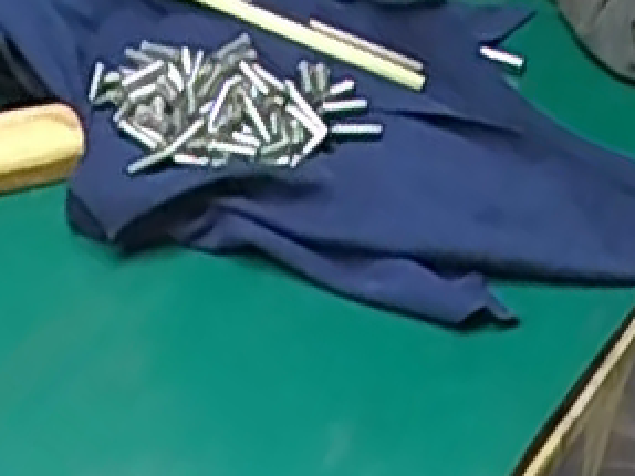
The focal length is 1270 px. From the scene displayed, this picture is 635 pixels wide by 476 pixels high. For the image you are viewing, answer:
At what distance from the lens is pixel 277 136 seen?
20.36 inches

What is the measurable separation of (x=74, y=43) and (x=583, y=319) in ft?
0.796

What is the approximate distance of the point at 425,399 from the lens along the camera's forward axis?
17.10 inches

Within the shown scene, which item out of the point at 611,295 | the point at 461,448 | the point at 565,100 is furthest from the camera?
the point at 565,100

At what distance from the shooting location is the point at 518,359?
0.449m

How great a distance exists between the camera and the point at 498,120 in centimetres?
53.5

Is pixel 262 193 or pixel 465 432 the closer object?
pixel 465 432

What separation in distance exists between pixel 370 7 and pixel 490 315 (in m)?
0.181

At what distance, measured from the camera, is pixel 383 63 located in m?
0.562

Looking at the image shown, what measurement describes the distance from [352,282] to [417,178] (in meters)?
0.052

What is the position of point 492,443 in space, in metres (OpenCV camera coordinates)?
(0.058, 0.068, 0.419)

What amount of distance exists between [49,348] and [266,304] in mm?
75

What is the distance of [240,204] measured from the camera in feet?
1.563

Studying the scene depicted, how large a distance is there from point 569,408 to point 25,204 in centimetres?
22.2

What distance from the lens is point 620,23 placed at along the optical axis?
1.926 feet

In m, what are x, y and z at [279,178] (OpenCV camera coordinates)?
(-0.014, -0.023, 0.485)

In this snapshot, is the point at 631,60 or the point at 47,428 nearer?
the point at 47,428

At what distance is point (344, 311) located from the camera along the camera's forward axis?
0.463m

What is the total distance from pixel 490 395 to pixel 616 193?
123 mm

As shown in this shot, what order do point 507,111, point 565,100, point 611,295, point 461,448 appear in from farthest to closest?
point 565,100 → point 507,111 → point 611,295 → point 461,448

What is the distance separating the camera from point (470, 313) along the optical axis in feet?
1.493

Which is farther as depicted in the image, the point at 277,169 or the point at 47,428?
the point at 277,169

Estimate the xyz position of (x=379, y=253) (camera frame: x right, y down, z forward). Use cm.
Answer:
(2.3, 0.6, 46.9)
